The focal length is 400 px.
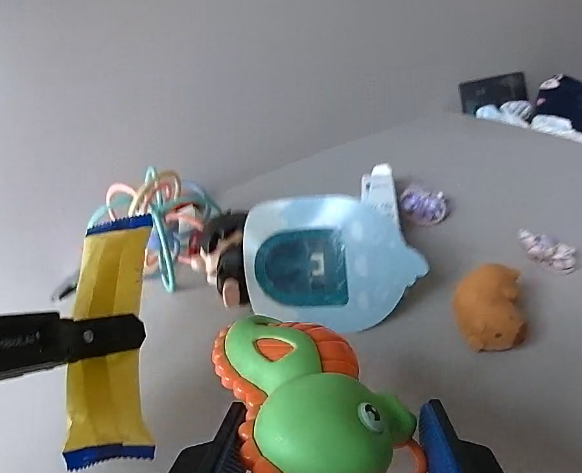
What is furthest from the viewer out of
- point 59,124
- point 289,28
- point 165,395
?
point 289,28

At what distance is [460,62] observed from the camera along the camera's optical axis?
55.6 cm

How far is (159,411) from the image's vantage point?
0.688 feet

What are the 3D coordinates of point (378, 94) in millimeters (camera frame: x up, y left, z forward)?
(204, -116, 532)

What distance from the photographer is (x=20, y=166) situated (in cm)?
38.7

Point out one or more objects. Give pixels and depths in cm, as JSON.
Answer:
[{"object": "light blue toy board", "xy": [323, 264], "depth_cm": 22.2}, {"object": "brown hamster toy", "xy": [491, 310], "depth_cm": 17.0}, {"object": "doll", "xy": [225, 259], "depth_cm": 25.2}]

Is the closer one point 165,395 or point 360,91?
point 165,395

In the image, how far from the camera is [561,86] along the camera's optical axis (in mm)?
540

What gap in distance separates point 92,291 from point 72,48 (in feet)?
1.103

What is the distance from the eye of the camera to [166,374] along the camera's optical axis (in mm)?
237

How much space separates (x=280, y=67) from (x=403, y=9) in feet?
0.678

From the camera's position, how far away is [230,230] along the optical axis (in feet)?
0.905

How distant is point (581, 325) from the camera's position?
167mm

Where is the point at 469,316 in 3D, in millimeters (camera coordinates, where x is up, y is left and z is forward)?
(-37, -86, 176)

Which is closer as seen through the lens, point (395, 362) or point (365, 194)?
point (395, 362)

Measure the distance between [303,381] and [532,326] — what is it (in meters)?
0.146

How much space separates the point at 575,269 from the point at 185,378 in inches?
10.03

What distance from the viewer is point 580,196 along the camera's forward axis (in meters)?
0.272
